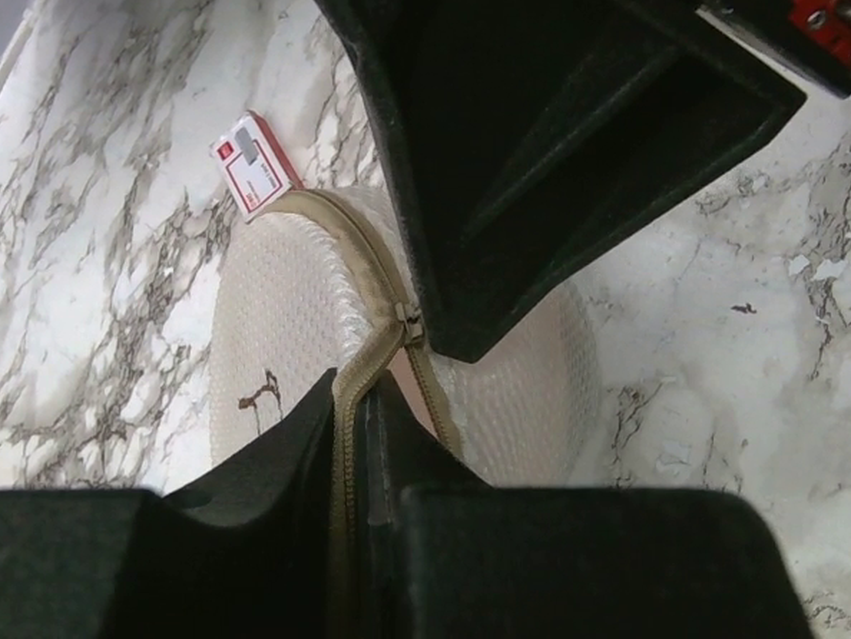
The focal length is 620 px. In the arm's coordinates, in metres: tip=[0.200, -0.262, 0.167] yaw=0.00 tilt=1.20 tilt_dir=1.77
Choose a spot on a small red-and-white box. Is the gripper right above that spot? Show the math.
Small red-and-white box: pixel (249, 155)
Going straight down, the gripper lands at: (523, 425)
Gap right in the picture ≈ -0.150 m
Gap up in the picture ≈ 0.166 m
Picture right, in the arm's axes = (cos(yaw), sin(yaw)) = (cos(0.00), sin(0.00)) = (1.000, 0.000)
Picture up, in the arm's axes = (-sin(yaw), cos(yaw)) = (0.000, 1.000)
Move = gap right × picture right + gap up × picture up = -0.150 × (1.000, 0.000) + 0.166 × (0.000, 1.000) = (-0.150, 0.166) m
New position = tip + move = (0.200, -0.262) + (-0.150, 0.166) = (0.050, -0.096) m
Distance to move = √((-0.150)² + 0.166²) = 0.224 m
Lined up (within 0.02 m)? 0.224 ≥ 0.02, so no
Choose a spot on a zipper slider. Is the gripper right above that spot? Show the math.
Zipper slider: pixel (406, 315)
Going straight down, the gripper lands at: (523, 425)
Gap right in the picture ≈ 0.018 m (measured in the arm's xy plane; from this camera angle, the point appears left of the landing spot)
Gap up in the picture ≈ 0.013 m
Picture right, in the arm's axes = (cos(yaw), sin(yaw)) = (cos(0.00), sin(0.00)) = (1.000, 0.000)
Picture up, in the arm's axes = (-sin(yaw), cos(yaw)) = (0.000, 1.000)
Move = gap right × picture right + gap up × picture up = 0.018 × (1.000, 0.000) + 0.013 × (0.000, 1.000) = (0.018, 0.013) m
New position = tip + move = (0.200, -0.262) + (0.018, 0.013) = (0.218, -0.249) m
Distance to move = √(0.018² + 0.013²) = 0.022 m
Lined up (within 0.02 m)? 0.022 ≥ 0.02, so no
